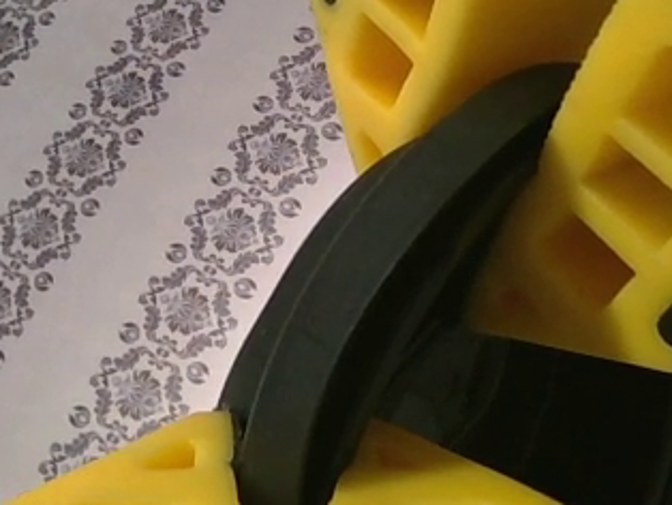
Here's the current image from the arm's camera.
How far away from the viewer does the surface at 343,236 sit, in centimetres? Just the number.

7.6

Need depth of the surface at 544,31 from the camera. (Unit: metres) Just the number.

0.104

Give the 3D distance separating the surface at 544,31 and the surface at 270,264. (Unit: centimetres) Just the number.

44.5

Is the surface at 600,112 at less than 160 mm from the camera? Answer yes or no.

Yes

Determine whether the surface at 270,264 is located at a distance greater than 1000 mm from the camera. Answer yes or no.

No

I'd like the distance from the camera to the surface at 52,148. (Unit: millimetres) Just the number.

611

